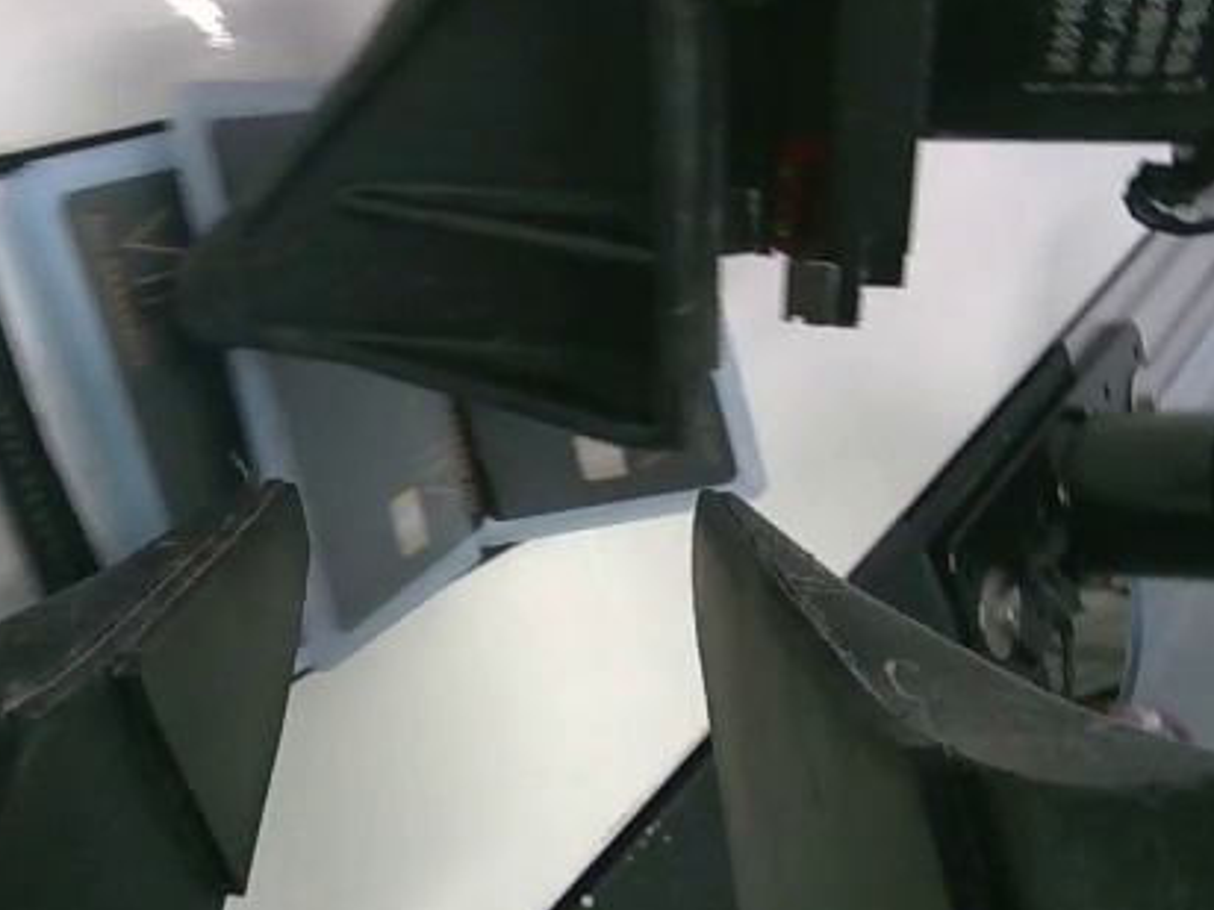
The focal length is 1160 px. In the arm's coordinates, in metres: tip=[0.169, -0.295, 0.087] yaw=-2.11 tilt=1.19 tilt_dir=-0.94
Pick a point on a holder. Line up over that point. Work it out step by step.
Holder: pixel (63, 322)
Where the gripper would land: (210, 507)
Gap right in the picture ≈ -0.034 m
Gap up in the picture ≈ 0.027 m
Picture right, in the arm's axes = (cos(yaw), sin(yaw)) = (cos(-2.11), sin(-2.11)) = (-0.513, -0.858)
Picture up, in the arm's axes = (-sin(yaw), cos(yaw)) = (0.858, -0.513)
Move = gap right * picture right + gap up * picture up = -0.034 * (-0.513, -0.858) + 0.027 * (0.858, -0.513) = (0.041, 0.015) m
Target = tip + move = (0.169, -0.295) + (0.041, 0.015) = (0.210, -0.280) m
Distance to move = sqrt(0.041^2 + 0.015^2) = 0.044 m
Lined up to begin with (within 0.02 m)? 0.044 >= 0.02, so no
